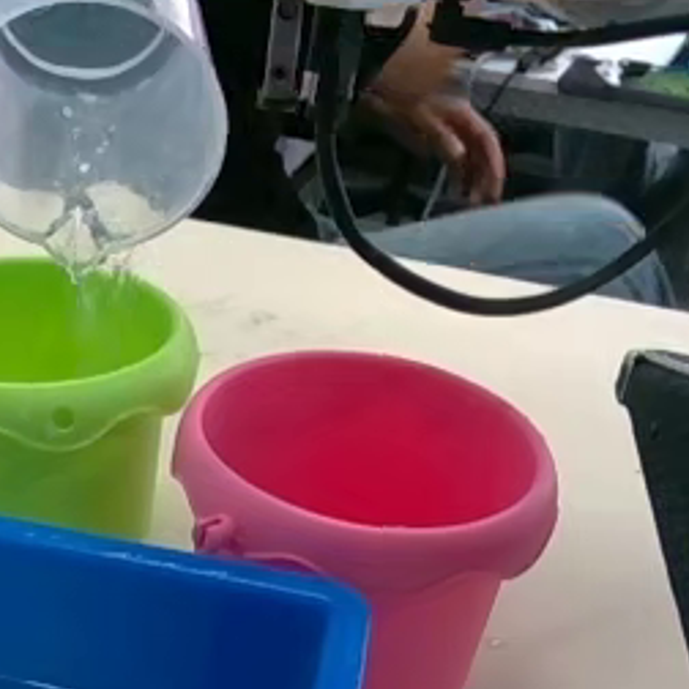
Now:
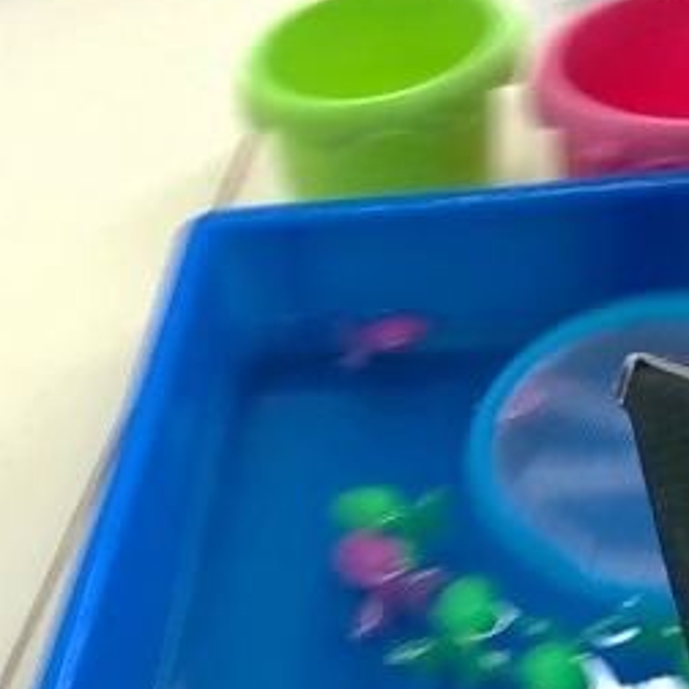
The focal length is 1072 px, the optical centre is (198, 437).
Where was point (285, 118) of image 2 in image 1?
out of view
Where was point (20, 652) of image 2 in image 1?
out of view
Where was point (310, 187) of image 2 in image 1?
out of view
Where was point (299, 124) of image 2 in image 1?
out of view
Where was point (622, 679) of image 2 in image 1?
out of view
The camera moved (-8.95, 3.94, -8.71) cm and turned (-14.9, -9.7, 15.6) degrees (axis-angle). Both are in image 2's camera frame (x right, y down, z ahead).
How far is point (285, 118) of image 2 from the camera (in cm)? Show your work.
Match in image 1: out of view, so can't triangulate
Estimated depth ≈ 40.6 cm
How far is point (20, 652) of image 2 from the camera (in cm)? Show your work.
Match in image 1: out of view, so can't triangulate
Estimated depth ≈ 34.5 cm
